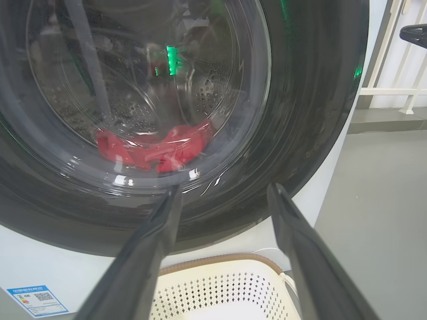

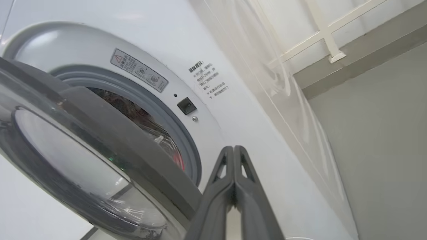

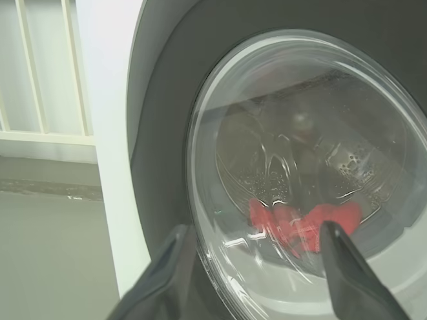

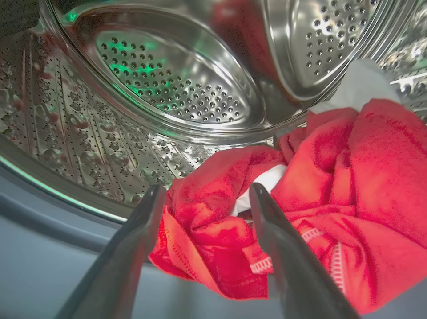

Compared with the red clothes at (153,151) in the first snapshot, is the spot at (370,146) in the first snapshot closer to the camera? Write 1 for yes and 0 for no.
0
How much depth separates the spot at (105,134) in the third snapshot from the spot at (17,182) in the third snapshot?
The spot at (17,182) in the third snapshot is farther from the camera than the spot at (105,134) in the third snapshot by 99.2 centimetres.
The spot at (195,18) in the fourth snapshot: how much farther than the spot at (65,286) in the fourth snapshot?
How much farther the spot at (195,18) in the fourth snapshot is than the spot at (65,286) in the fourth snapshot from the camera: 20.3 centimetres.
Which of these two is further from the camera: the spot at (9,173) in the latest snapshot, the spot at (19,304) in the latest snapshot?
From the camera's viewpoint, the farther of the spot at (9,173) in the latest snapshot and the spot at (19,304) in the latest snapshot is the spot at (9,173) in the latest snapshot.
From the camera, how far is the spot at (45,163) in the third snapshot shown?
From the lens, the spot at (45,163) in the third snapshot shown is about 154.1 centimetres away.
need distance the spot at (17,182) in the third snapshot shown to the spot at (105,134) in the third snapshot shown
Straight-line distance, the spot at (17,182) in the third snapshot shown to the spot at (105,134) in the third snapshot shown: 121.4 centimetres.
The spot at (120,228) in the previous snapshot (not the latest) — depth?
The photo places the spot at (120,228) in the previous snapshot (not the latest) at a depth of 49.5 centimetres.
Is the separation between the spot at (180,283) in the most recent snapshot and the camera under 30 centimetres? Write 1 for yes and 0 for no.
1
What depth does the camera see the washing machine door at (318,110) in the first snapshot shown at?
Relative to the camera, the washing machine door at (318,110) in the first snapshot shown sits at a depth of 25.9 centimetres.
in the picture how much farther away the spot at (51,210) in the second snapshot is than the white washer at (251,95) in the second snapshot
Relative to the camera, the spot at (51,210) in the second snapshot is deeper than the white washer at (251,95) in the second snapshot by 131.5 centimetres.
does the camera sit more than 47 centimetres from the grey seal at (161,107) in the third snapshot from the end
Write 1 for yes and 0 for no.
0
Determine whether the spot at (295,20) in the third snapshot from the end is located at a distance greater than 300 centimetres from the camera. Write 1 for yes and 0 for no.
0
